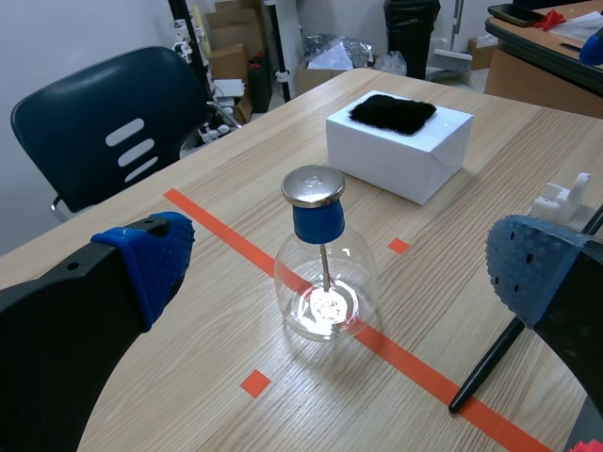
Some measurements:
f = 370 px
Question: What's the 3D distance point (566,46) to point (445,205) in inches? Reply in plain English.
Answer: Close to 23.6 inches.

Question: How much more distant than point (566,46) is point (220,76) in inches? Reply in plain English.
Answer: Something like 58.1 inches.

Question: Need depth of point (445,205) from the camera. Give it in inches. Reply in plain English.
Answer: Roughly 18.5 inches from the viewpoint.

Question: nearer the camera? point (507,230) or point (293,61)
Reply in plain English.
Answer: It looks like point (507,230) is nearer.

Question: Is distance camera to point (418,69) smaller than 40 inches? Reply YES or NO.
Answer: NO

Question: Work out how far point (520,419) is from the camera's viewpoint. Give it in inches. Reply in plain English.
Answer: Roughly 11.1 inches.

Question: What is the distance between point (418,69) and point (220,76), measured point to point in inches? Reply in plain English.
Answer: That's roughly 50.2 inches.

